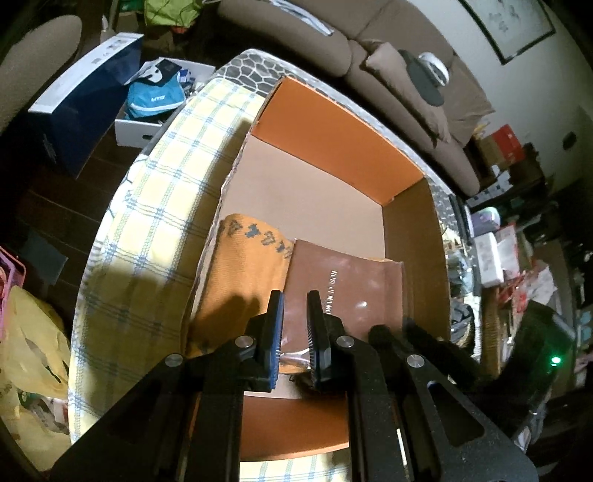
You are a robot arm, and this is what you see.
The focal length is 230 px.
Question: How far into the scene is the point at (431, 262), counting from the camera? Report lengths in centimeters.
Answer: Estimated at 24.3 cm.

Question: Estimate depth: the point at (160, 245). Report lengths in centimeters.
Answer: 16.5 cm from the camera.

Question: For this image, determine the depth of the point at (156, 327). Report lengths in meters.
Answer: 0.142 m or so.

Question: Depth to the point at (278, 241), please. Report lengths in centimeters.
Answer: Depth: 19.4 cm.

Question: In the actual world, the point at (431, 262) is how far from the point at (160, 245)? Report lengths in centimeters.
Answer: Roughly 29.0 cm.

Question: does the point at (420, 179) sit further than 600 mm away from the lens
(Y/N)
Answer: N

